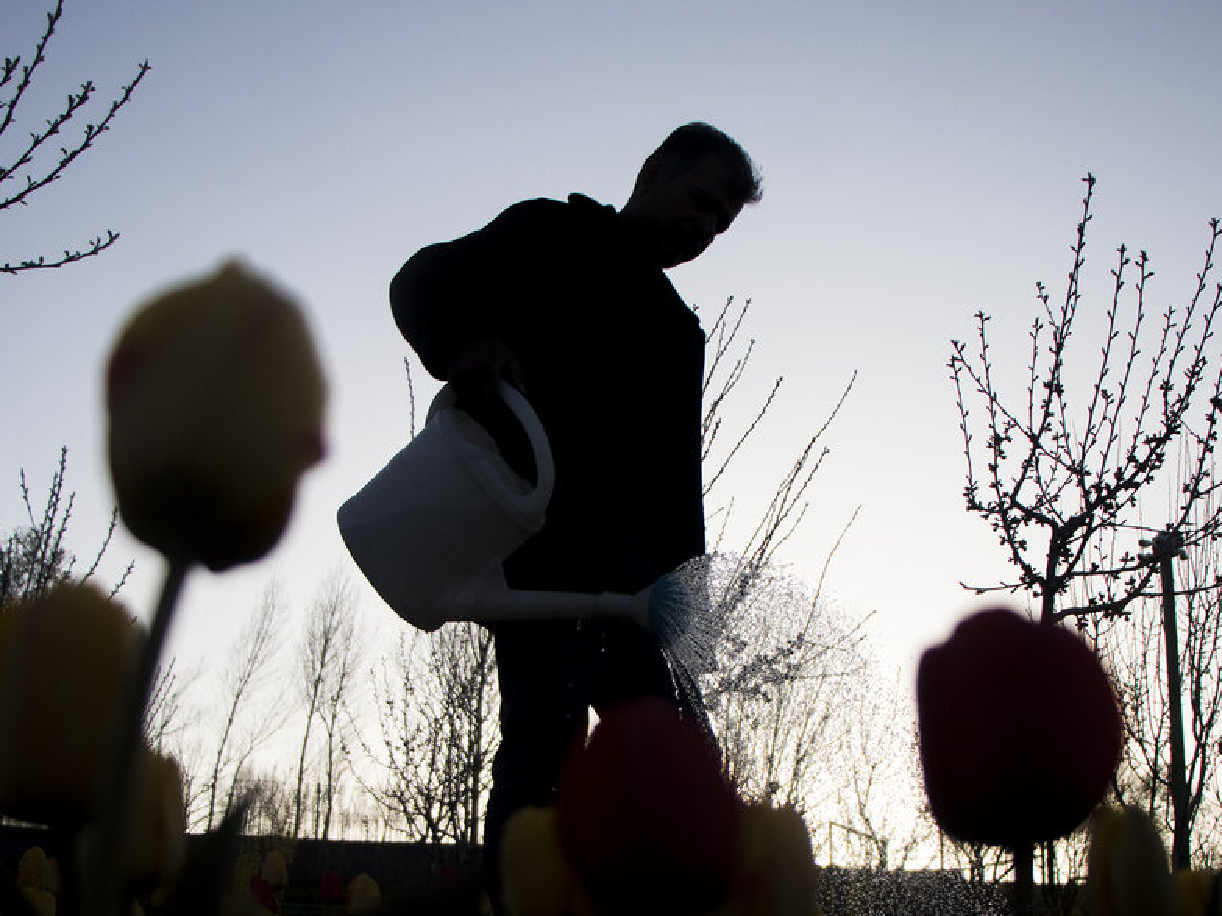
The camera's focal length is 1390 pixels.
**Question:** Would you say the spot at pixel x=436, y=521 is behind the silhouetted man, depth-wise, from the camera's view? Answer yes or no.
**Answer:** No.

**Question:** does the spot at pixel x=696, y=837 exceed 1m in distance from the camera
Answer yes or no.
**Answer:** No.

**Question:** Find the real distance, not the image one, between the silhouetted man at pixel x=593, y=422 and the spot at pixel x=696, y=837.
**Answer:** 2.16m.

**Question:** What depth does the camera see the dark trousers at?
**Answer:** 2.58m.

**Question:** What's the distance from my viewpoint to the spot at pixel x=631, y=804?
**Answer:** 0.78m.

